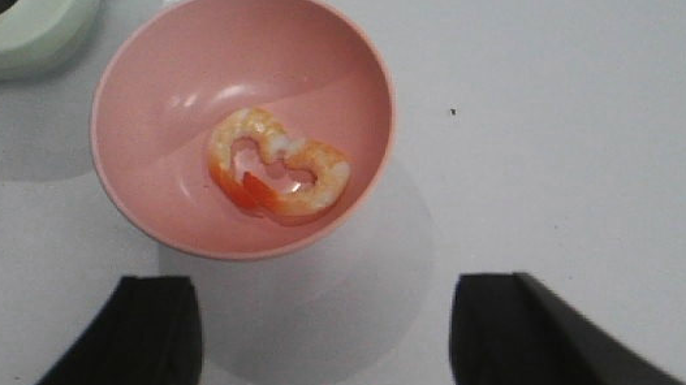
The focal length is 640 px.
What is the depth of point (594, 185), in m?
0.327
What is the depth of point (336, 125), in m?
0.322
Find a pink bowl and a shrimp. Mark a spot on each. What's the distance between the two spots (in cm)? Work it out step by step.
Pink bowl: at (229, 48), depth ≈ 32.6 cm
Shrimp: at (324, 161), depth ≈ 31.5 cm
Difference across the image ≈ 7.5 cm
Depth difference = 32.6 − 31.5 = 1.1 cm
Distance = √(difference across the image² + depth difference²) = √(7.5² + 1.1²) = 7.6 cm
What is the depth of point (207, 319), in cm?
30.5
